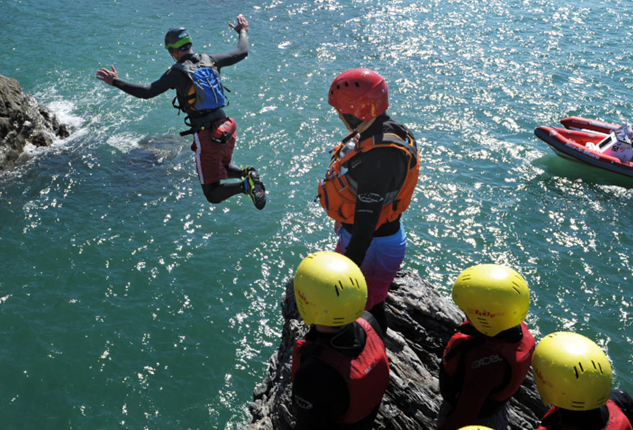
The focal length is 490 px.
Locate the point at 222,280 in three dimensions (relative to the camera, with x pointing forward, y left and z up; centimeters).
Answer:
(1091, 211, -147)

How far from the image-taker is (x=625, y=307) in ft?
35.9

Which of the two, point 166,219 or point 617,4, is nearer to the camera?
point 166,219

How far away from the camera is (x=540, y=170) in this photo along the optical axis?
15711 mm

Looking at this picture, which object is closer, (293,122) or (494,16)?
(293,122)

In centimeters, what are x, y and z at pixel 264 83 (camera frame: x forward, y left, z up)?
(1947, 206, 521)

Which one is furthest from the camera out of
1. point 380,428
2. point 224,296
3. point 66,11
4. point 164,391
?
point 66,11

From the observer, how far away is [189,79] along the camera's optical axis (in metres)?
7.77

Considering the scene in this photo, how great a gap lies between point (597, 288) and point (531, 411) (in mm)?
7064

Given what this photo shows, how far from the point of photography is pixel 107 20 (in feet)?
78.9

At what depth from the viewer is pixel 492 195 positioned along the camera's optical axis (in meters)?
14.3

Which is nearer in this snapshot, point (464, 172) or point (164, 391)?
point (164, 391)

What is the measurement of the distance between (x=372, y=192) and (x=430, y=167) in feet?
37.2

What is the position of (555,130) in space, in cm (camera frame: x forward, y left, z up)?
(1630, -797, 283)

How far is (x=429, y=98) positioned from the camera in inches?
746

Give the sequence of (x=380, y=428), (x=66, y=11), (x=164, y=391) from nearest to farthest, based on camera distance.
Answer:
(x=380, y=428) → (x=164, y=391) → (x=66, y=11)

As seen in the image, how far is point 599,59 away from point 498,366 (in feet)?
75.0

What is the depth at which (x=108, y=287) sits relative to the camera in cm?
1053

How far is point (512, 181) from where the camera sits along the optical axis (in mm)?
15078

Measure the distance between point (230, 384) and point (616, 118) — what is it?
56.5 feet

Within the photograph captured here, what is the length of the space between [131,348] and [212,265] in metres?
2.72

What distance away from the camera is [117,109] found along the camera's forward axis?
17.7m

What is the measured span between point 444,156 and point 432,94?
454cm
